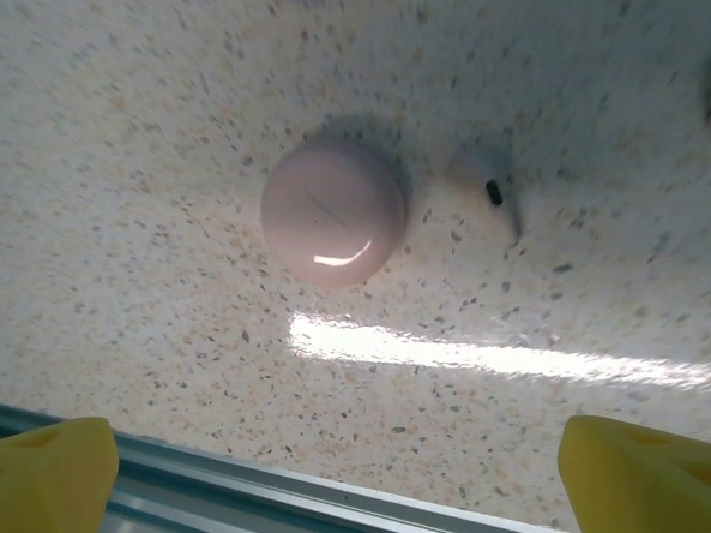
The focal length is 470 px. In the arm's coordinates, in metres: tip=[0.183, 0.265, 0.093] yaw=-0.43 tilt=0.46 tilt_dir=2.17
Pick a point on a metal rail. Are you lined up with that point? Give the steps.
Metal rail: pixel (303, 502)
Where the gripper would land: (425, 316)
Offset right in the image ≈ -0.051 m
Offset up in the image ≈ -0.094 m
Image right, in the arm's axes = (cos(yaw), sin(yaw)) = (cos(-0.43), sin(-0.43)) = (0.909, -0.417)
Image up, in the arm's axes = (-sin(yaw), cos(yaw)) = (0.417, 0.909)
Move = offset right × image right + offset up × image up = -0.051 × (0.909, -0.417) + (-0.094) × (0.417, 0.909) = (-0.086, -0.064) m
New position = tip + move = (0.183, 0.265) + (-0.086, -0.064) = (0.097, 0.201) m
Distance to move = √((-0.086)² + (-0.064)²) = 0.107 m
Lined up (within 0.02 m)? 0.107 ≥ 0.02, so no
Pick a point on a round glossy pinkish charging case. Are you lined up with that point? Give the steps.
Round glossy pinkish charging case: pixel (332, 211)
Where the gripper would land: (425, 316)
Offset right in the image ≈ -0.029 m
Offset up in the image ≈ 0.037 m
Image right, in the arm's axes = (cos(yaw), sin(yaw)) = (cos(-0.43), sin(-0.43)) = (0.909, -0.417)
Image up, in the arm's axes = (-sin(yaw), cos(yaw)) = (0.417, 0.909)
Move = offset right × image right + offset up × image up = -0.029 × (0.909, -0.417) + 0.037 × (0.417, 0.909) = (-0.011, 0.046) m
New position = tip + move = (0.183, 0.265) + (-0.011, 0.046) = (0.172, 0.311) m
Distance to move = √((-0.011)² + 0.046²) = 0.047 m
Lined up (within 0.02 m)? 0.047 ≥ 0.02, so no
